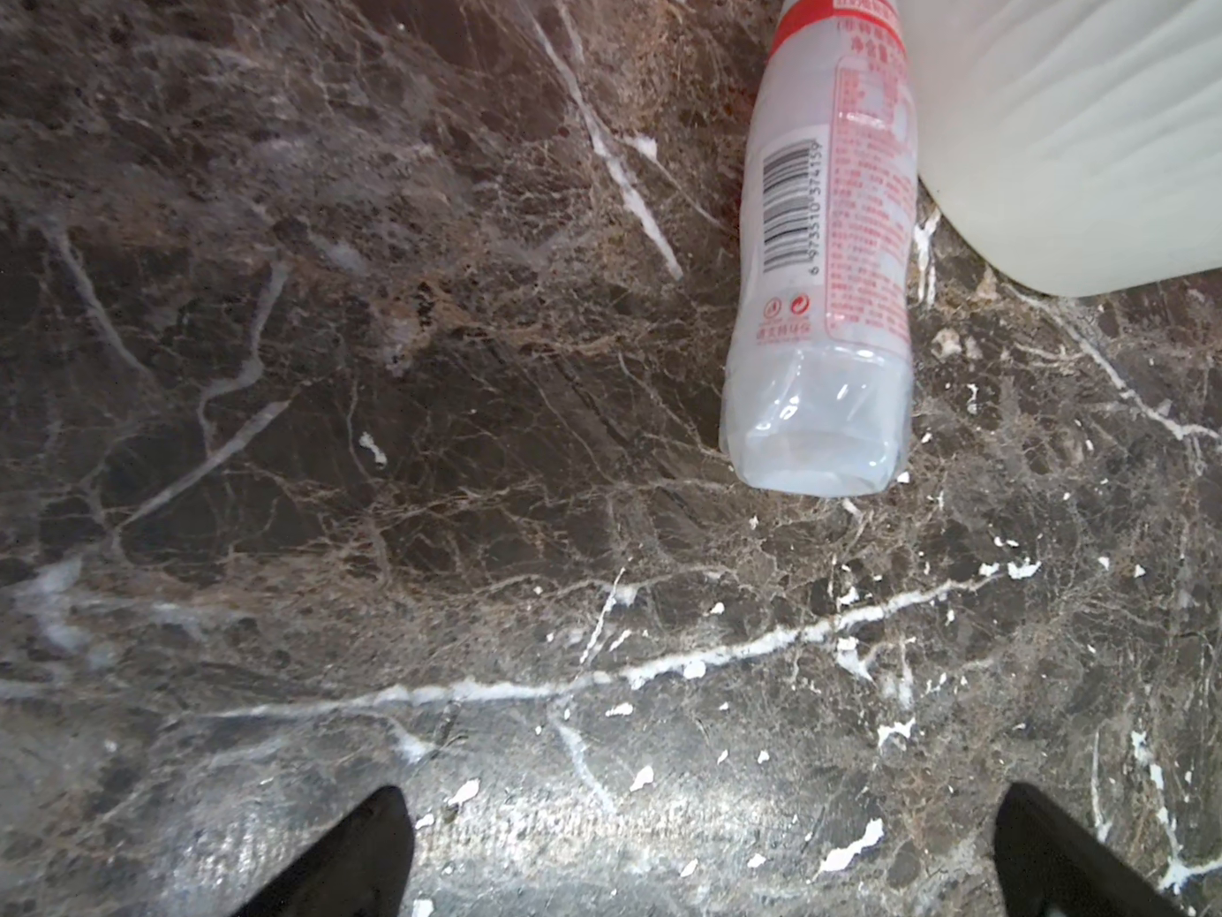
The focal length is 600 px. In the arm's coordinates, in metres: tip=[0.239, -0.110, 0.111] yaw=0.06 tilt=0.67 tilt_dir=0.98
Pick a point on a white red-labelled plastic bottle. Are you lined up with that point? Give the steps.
White red-labelled plastic bottle: pixel (818, 356)
Spot straight below the gripper: (561, 669)
Offset right in the image ≈ 0.054 m
Offset up in the image ≈ 0.084 m
Image right, in the arm's axes = (cos(yaw), sin(yaw)) = (cos(0.06), sin(0.06)) = (0.998, 0.060)
Image up, in the arm's axes = (-sin(yaw), cos(yaw)) = (-0.060, 0.998)
Move = offset right × image right + offset up × image up = 0.054 × (0.998, 0.060) + 0.084 × (-0.060, 0.998) = (0.049, 0.087) m
New position = tip + move = (0.239, -0.110) + (0.049, 0.087) = (0.288, -0.023) m
Length of the move = √(0.049² + 0.087²) = 0.100 m
Lined up (within 0.02 m)? 0.100 ≥ 0.02, so no
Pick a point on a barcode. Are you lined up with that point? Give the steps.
Barcode: pixel (795, 165)
Spot straight below the gripper: (561, 669)
Offset right in the image ≈ 0.055 m
Offset up in the image ≈ 0.138 m
Image right, in the arm's axes = (cos(yaw), sin(yaw)) = (cos(0.06), sin(0.06)) = (0.998, 0.060)
Image up, in the arm's axes = (-sin(yaw), cos(yaw)) = (-0.060, 0.998)
Move = offset right × image right + offset up × image up = 0.055 × (0.998, 0.060) + 0.138 × (-0.060, 0.998) = (0.047, 0.141) m
New position = tip + move = (0.239, -0.110) + (0.047, 0.141) = (0.286, 0.031) m
Length of the move = √(0.047² + 0.141²) = 0.149 m
Lined up (within 0.02 m)? 0.149 ≥ 0.02, so no
